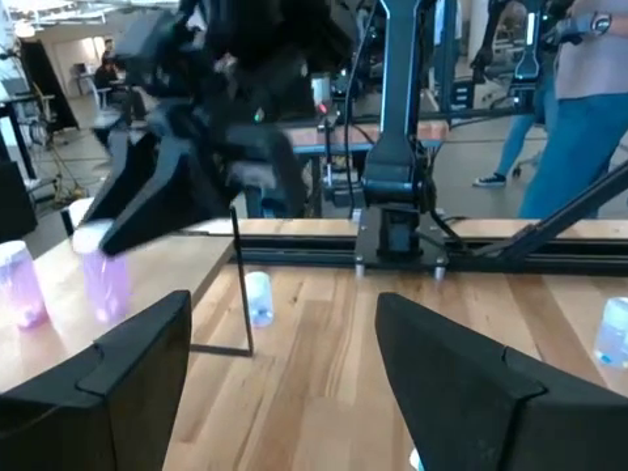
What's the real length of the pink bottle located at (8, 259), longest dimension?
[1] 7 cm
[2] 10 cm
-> [1] 7 cm
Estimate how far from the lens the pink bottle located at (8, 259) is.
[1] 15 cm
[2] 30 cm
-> [2] 30 cm
